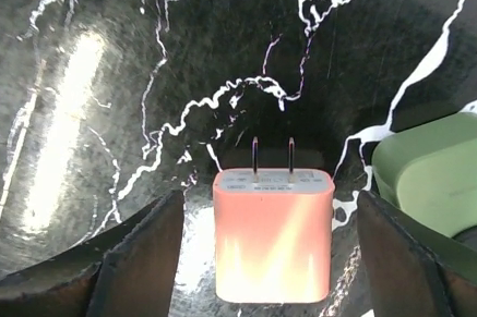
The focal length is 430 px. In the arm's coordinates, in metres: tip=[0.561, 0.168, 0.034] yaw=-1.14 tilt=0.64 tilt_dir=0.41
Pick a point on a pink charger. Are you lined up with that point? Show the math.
Pink charger: at (273, 214)
Going straight down, the gripper lands at: (268, 198)
Error right in the picture ≈ 0.001 m
Error up in the picture ≈ -0.002 m
Picture right, in the arm's axes = (cos(yaw), sin(yaw)) = (cos(-1.14), sin(-1.14)) = (0.418, -0.909)
Picture up, in the arm's axes = (-sin(yaw), cos(yaw)) = (0.909, 0.418)
Move = error right · picture right + error up · picture up = 0.001 · (0.418, -0.909) + (-0.002) · (0.909, 0.418) = (-0.001, -0.002) m
New position = tip + move = (0.561, 0.168) + (-0.001, -0.002) = (0.560, 0.166) m
Distance to move = √((-0.001)² + (-0.002)²) = 0.002 m
Lined up (within 0.02 m)? 0.002 < 0.02, so yes
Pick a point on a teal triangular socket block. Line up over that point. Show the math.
Teal triangular socket block: at (457, 171)
Going straight down, the gripper lands at: (268, 198)
Error right in the picture ≈ 0.061 m
Error up in the picture ≈ 0.013 m
Picture right, in the arm's axes = (cos(yaw), sin(yaw)) = (cos(-1.14), sin(-1.14)) = (0.418, -0.909)
Picture up, in the arm's axes = (-sin(yaw), cos(yaw)) = (0.909, 0.418)
Move = error right · picture right + error up · picture up = 0.061 · (0.418, -0.909) + 0.013 · (0.909, 0.418) = (0.037, -0.050) m
New position = tip + move = (0.561, 0.168) + (0.037, -0.050) = (0.598, 0.118) m
Distance to move = √(0.037² + (-0.050)²) = 0.062 m
Lined up before the move (within 0.02 m)? 0.062 ≥ 0.02, so no
